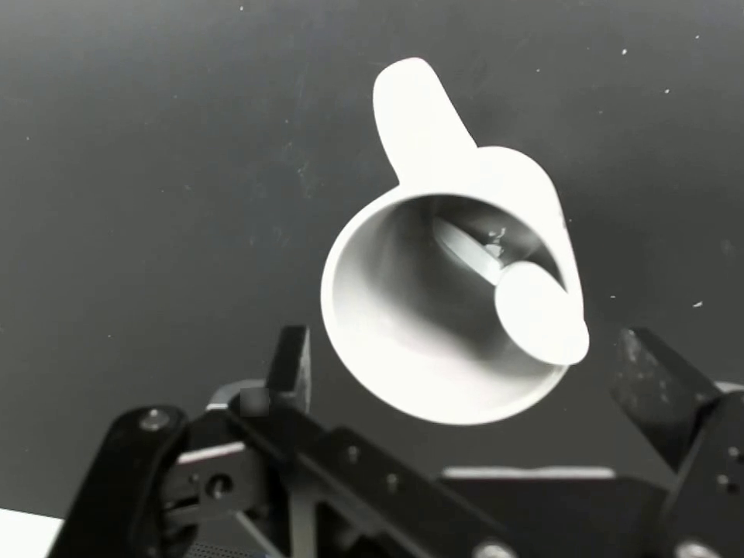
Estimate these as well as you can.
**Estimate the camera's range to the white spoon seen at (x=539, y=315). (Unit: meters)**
roughly 0.184 meters

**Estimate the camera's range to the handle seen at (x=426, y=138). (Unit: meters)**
roughly 0.197 meters

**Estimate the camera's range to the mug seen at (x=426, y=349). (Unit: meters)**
roughly 0.236 meters

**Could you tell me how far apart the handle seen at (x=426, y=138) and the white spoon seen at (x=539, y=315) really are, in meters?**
roughly 0.071 meters

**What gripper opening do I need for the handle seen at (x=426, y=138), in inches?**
roughly 1.1 inches

